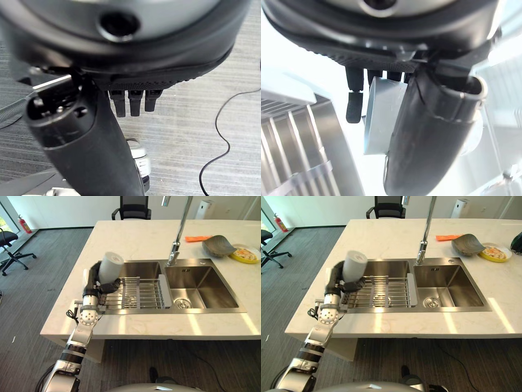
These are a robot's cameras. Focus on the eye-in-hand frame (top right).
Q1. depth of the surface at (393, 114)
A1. approximately 10 cm

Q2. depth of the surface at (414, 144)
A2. approximately 6 cm

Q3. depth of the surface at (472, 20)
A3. approximately 4 cm

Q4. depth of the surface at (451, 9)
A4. approximately 4 cm

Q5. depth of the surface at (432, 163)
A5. approximately 7 cm

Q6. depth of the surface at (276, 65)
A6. approximately 23 cm

